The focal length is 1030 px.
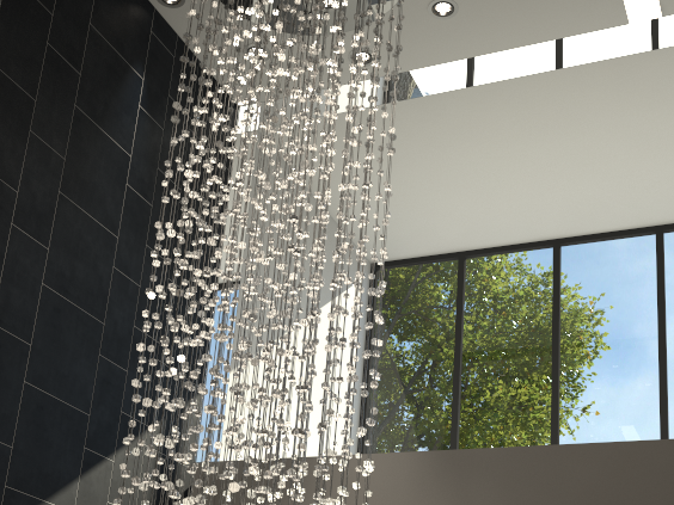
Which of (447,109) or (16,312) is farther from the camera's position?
(447,109)

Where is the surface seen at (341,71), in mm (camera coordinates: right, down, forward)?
(23, -1031, 6227)

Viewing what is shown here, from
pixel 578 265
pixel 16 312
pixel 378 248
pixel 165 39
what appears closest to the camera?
pixel 16 312

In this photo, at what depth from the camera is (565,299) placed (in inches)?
353

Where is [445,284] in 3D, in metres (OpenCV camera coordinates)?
(0.99, 0.31, 9.52)

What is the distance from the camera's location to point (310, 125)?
5396 millimetres

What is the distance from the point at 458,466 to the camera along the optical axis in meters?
6.18

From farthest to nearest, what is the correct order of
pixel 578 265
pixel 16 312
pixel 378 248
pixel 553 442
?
pixel 378 248
pixel 578 265
pixel 553 442
pixel 16 312

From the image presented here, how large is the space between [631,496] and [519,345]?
3.31 m

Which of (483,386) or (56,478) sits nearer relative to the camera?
(56,478)

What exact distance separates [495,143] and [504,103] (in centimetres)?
51

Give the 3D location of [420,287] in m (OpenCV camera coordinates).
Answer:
(0.77, 0.33, 9.62)

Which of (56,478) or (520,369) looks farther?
(520,369)

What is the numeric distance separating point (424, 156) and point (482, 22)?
159cm

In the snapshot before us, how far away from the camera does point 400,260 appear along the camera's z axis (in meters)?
9.81

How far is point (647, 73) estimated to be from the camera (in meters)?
7.18

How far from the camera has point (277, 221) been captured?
5111 mm

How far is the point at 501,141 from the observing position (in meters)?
8.00

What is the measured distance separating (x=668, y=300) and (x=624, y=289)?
0.38m

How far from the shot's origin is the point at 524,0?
21.9ft

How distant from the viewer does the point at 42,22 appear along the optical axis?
231 inches

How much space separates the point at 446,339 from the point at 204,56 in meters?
4.15

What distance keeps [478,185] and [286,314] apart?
4.11 meters
